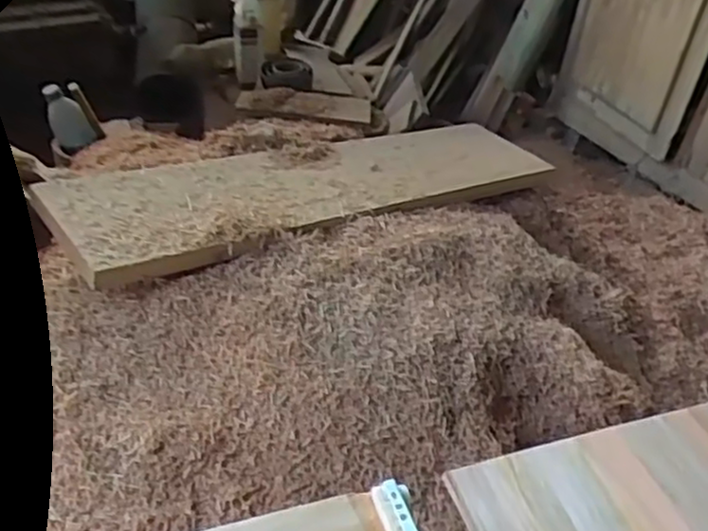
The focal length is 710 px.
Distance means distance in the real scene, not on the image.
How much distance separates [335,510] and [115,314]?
2.008 feet

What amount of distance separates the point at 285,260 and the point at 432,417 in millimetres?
342

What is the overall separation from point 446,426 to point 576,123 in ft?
5.021

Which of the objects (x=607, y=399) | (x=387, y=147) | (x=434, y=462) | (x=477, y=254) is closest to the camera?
(x=434, y=462)

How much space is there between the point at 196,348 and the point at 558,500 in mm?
547

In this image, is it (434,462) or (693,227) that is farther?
(693,227)

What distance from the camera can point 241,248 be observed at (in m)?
1.143

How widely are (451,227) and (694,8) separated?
0.925 metres

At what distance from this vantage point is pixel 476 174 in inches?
58.20

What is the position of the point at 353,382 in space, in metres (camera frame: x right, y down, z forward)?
(-0.001, 0.168, 1.020)

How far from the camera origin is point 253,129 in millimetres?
1547

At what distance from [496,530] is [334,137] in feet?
3.470

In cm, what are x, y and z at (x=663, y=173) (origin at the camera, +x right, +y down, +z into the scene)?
(82.9, -24.5, 190.2)

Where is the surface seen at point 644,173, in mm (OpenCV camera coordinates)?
(850, -268, 2083)

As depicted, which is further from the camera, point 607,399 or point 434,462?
point 607,399

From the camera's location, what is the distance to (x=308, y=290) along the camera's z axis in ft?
3.610

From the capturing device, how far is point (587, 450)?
2.470ft

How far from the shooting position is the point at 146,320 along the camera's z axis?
1057 millimetres

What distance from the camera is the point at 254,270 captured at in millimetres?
1122

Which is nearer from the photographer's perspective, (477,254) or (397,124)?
(477,254)

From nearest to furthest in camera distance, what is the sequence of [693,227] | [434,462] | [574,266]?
1. [434,462]
2. [574,266]
3. [693,227]

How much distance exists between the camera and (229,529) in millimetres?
550

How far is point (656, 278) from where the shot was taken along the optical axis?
1.617 m
